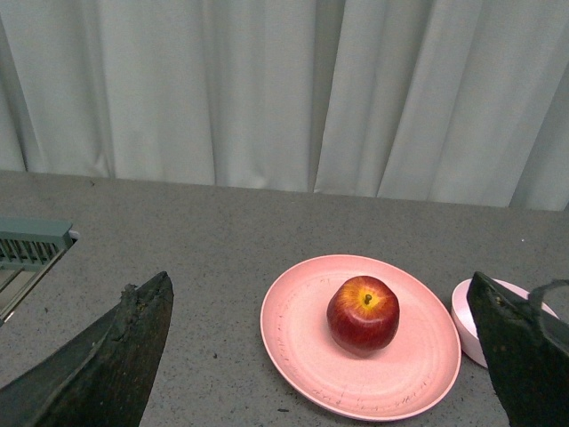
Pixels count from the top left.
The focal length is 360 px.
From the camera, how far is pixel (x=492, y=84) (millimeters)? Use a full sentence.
Relative to the camera, pixel (x=492, y=84) sits at a depth of 588 millimeters.
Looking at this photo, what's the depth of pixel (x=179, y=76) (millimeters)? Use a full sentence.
In camera coordinates, pixel (x=179, y=76) has a depth of 619 millimeters.
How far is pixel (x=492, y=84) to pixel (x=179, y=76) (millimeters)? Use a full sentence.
Taking depth into account, pixel (x=492, y=84) and pixel (x=179, y=76) are 533 millimeters apart.
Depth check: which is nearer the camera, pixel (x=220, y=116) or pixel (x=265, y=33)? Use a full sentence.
When pixel (x=220, y=116) and pixel (x=265, y=33) are compared by distance to the camera, the closer is pixel (x=265, y=33).
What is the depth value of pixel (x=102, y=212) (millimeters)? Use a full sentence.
The camera's distance to pixel (x=102, y=212) comes out to 635 millimeters.
